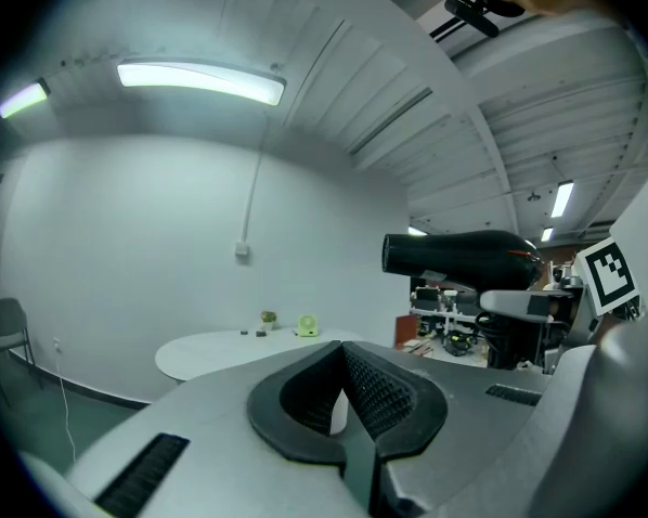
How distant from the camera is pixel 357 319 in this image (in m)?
1.543

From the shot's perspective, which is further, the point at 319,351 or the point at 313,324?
the point at 313,324

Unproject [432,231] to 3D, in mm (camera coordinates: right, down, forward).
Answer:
(2601, -681, 3441)

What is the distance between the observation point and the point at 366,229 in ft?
5.494

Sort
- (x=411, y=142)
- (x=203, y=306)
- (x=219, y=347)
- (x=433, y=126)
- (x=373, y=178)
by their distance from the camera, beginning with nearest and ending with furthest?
(x=219, y=347), (x=203, y=306), (x=433, y=126), (x=411, y=142), (x=373, y=178)

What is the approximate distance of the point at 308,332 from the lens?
107.0 cm

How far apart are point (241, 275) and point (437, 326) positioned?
14.262ft

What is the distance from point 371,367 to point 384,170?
230.2 centimetres

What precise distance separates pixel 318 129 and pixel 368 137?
52.0 centimetres

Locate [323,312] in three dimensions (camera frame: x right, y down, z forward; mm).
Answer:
(-8, 468, 1387)

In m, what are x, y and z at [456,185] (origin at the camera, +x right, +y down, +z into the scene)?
(1.887, -1.076, 1.831)

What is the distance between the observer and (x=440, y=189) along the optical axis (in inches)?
79.32

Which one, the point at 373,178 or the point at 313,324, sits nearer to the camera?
the point at 313,324

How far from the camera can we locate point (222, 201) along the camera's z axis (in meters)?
1.086

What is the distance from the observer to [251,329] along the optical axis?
3.556 ft

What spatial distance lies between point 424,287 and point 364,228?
2649mm

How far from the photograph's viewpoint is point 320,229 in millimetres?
1429

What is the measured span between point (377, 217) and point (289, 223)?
3.305ft

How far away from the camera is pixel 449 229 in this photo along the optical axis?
3.309 meters

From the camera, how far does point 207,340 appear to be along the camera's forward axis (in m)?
0.800

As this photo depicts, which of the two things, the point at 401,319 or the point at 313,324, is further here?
the point at 401,319

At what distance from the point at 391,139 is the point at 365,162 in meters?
0.376

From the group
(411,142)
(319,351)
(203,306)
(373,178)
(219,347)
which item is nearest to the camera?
(319,351)
